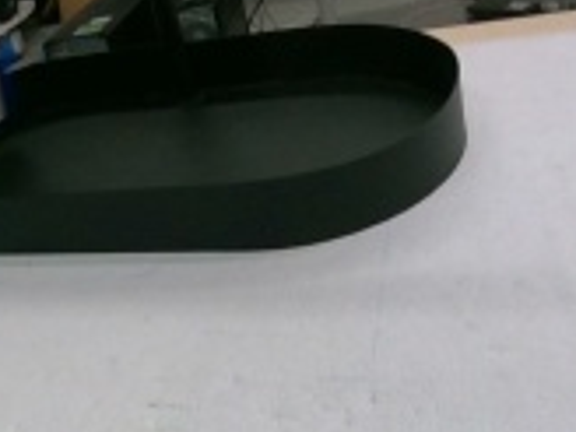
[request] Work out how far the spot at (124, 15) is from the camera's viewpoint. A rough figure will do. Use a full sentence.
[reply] Seen from the camera, the spot at (124, 15) lies at a depth of 70 inches.
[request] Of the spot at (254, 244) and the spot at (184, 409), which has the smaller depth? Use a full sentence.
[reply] Of the two, the spot at (254, 244) and the spot at (184, 409), the one nearest the camera is the spot at (184, 409).
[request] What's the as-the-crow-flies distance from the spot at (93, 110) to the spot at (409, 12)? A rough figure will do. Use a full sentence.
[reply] Measured in 3D, the distance from the spot at (93, 110) to the spot at (409, 12) is 84 inches.
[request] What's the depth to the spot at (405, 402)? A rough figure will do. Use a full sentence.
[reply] Seen from the camera, the spot at (405, 402) lies at a depth of 8 inches.
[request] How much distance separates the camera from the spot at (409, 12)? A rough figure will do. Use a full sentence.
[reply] Measured from the camera, the spot at (409, 12) is 96 inches away.
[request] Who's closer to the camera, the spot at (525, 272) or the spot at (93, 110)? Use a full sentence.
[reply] In this photo, of the spot at (525, 272) and the spot at (93, 110), the one closer to the camera is the spot at (525, 272).
